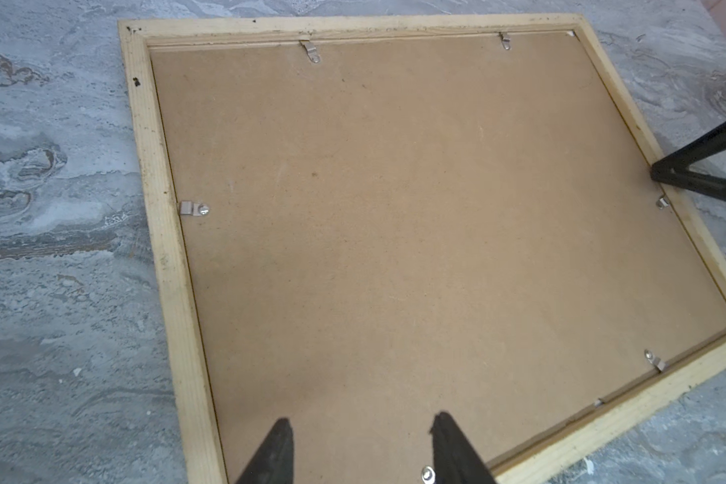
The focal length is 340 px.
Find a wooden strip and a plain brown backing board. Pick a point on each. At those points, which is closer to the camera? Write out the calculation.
Wooden strip: pixel (188, 364), depth: about 17.6 cm
Plain brown backing board: pixel (437, 252), depth: about 23.7 cm
Compare the depths: 17.6 < 23.7
Closer: wooden strip
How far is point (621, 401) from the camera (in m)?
0.229
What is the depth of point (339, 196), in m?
0.232
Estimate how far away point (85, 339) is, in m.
0.181
